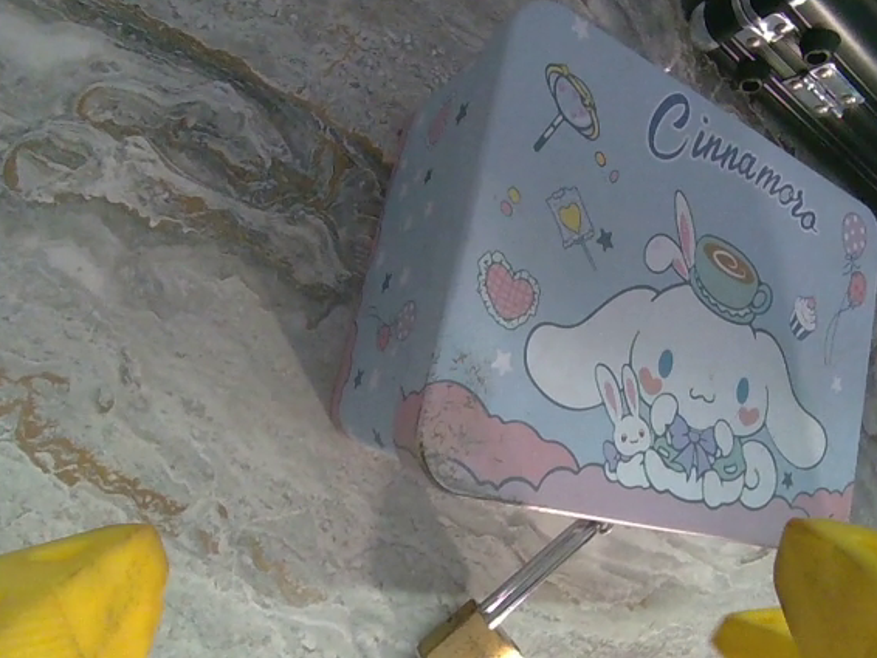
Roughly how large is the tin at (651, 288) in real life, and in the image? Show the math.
Real span ≈ 18.1 cm
Edge pixels: (385, 215), (867, 348)
Span in pixels = sqrt((867 - 385)^2 + (348 - 215)^2) = 500 px
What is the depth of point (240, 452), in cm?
18.7
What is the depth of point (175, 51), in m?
0.183
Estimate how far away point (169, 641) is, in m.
0.176
